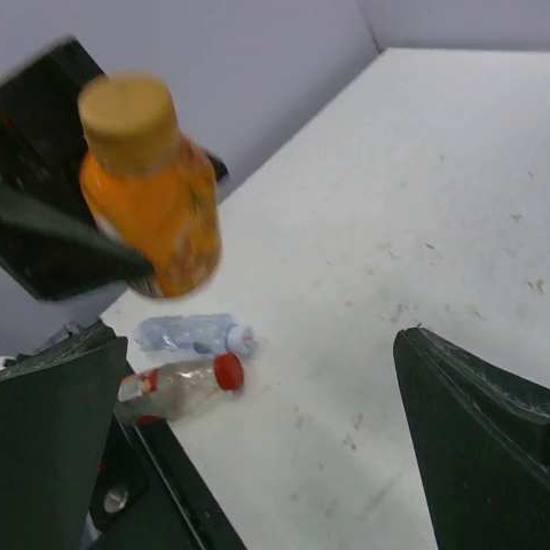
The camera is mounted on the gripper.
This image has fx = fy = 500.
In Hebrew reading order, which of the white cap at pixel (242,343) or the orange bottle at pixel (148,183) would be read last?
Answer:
the orange bottle
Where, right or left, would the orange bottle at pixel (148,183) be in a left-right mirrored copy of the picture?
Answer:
right
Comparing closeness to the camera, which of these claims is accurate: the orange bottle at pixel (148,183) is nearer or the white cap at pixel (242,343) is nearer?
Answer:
the orange bottle is nearer
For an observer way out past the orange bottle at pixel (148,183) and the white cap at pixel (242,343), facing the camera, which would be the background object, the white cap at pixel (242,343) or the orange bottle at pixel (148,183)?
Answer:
the orange bottle
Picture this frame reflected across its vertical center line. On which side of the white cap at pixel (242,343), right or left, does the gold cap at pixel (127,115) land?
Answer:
right
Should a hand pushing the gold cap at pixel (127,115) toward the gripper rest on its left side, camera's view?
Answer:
yes
